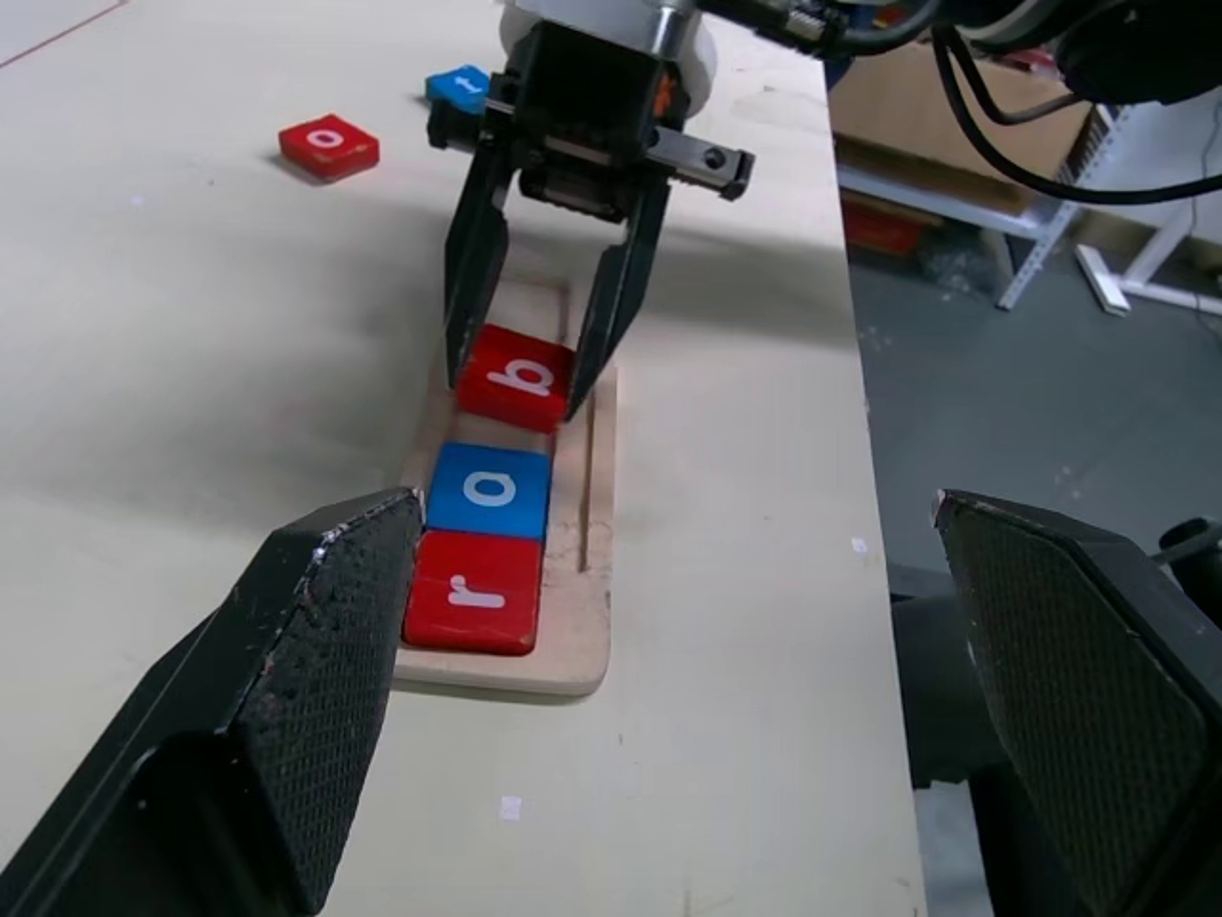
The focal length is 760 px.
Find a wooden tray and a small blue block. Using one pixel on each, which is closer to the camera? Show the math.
Wooden tray: pixel (566, 663), depth ≈ 18.4 cm
Small blue block: pixel (489, 491), depth ≈ 20.7 cm
Comparison: 18.4 < 20.7
Answer: wooden tray
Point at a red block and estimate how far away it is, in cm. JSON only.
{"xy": [472, 602], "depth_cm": 18.5}
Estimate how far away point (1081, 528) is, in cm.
8.0
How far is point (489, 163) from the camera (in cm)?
22.0
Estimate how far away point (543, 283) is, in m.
0.28
